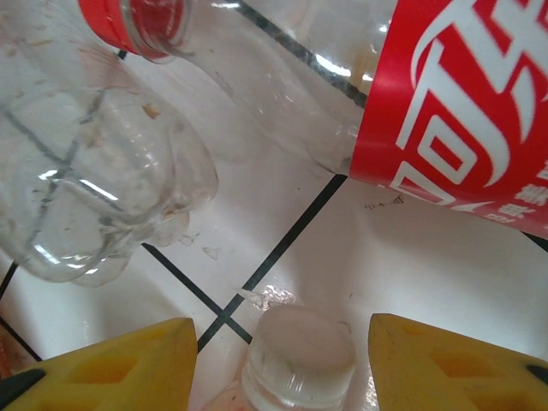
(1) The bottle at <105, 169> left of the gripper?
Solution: yes
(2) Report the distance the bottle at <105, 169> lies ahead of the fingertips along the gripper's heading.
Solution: 0.006 metres
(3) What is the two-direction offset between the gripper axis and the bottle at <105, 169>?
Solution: left by 0.041 metres, then up by 0.046 metres
